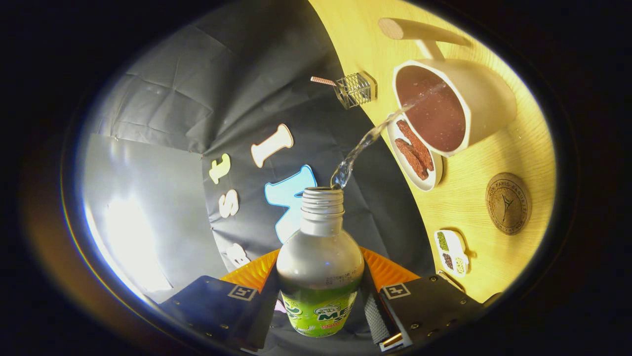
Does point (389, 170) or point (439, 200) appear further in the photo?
point (389, 170)

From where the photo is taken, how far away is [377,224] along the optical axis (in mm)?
564

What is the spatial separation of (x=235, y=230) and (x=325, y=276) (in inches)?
38.98

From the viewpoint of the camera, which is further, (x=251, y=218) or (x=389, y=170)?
(x=251, y=218)

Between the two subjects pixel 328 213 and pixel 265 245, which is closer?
pixel 328 213

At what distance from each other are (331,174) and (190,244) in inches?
60.31

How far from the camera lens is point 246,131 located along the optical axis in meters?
0.944

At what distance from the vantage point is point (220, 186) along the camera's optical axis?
39.11 inches

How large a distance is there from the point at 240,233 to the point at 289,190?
47.0 centimetres

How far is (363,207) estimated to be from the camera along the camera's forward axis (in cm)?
59.6

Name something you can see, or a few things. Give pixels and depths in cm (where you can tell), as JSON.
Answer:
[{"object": "small white dish", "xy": [414, 153], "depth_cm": 31.3}, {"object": "cream cup", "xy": [469, 107]}, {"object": "small white tray", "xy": [451, 252]}, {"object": "round brown coaster", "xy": [508, 203]}, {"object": "plastic bottle", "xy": [320, 261], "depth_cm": 8.7}, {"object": "little wire basket", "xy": [355, 90]}]

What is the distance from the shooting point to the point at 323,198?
0.097 m

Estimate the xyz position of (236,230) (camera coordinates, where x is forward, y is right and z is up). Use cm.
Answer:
(86.9, -52.1, -32.7)

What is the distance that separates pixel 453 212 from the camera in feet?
0.805

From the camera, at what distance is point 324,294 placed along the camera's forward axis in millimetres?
82

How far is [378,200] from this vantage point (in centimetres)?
57.6

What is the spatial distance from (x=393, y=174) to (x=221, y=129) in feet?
3.673

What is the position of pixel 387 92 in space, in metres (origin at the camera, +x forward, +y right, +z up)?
(0.313, 0.166, 0.259)
